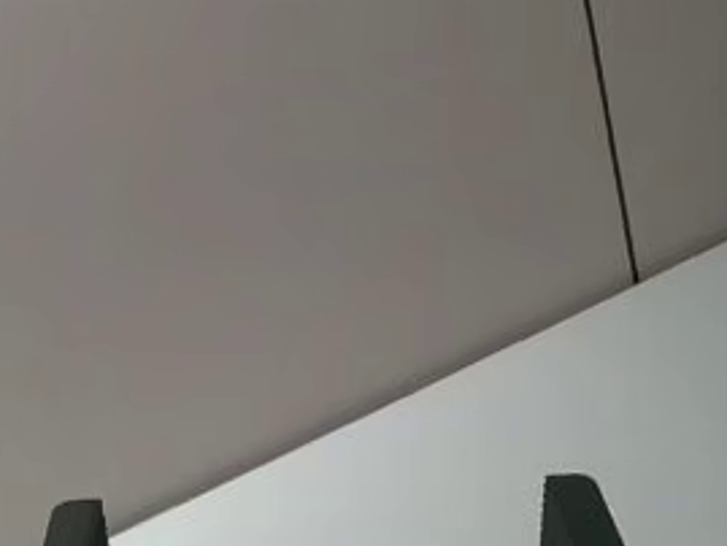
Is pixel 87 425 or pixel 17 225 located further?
pixel 87 425

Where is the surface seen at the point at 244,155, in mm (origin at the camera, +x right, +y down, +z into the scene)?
(-63, -63, 560)

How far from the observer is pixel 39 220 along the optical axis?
51.8 centimetres

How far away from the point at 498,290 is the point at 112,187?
25.3 cm

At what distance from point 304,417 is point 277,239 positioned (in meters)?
0.11

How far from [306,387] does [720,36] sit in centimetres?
34.6

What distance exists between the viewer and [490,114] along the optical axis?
62.7 cm

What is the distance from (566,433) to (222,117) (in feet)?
0.79

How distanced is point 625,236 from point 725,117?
0.10 meters

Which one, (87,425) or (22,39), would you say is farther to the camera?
(87,425)

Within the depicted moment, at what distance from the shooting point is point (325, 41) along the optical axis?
0.56 metres

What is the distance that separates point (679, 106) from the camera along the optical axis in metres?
0.69

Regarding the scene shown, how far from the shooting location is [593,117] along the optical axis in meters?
0.66

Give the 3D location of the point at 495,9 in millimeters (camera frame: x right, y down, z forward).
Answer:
(75, -151, 608)

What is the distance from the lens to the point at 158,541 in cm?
55.7

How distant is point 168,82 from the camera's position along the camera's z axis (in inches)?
20.84

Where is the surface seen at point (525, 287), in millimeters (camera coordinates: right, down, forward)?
(99, 8, 675)

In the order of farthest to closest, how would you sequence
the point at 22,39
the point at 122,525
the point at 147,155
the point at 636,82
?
the point at 636,82 > the point at 122,525 > the point at 147,155 > the point at 22,39

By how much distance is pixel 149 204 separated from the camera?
21.38 inches

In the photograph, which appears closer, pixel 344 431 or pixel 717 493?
pixel 717 493

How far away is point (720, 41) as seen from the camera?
0.69m

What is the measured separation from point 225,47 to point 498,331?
25.4 centimetres

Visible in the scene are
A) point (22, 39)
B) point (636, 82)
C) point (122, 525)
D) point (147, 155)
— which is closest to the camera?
point (22, 39)
